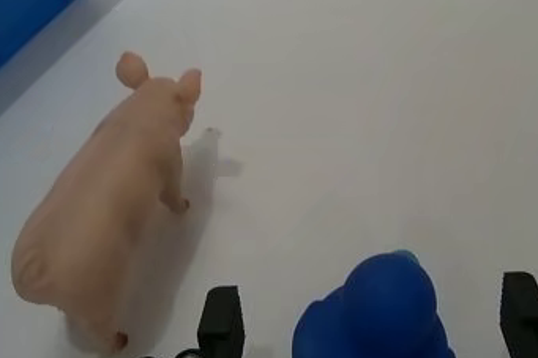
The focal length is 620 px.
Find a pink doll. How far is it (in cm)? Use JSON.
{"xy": [104, 218], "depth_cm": 16.5}
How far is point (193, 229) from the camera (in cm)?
21.8
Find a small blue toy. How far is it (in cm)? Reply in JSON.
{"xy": [376, 357], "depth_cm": 15.5}
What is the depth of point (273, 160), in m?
0.24
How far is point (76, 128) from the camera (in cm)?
24.5
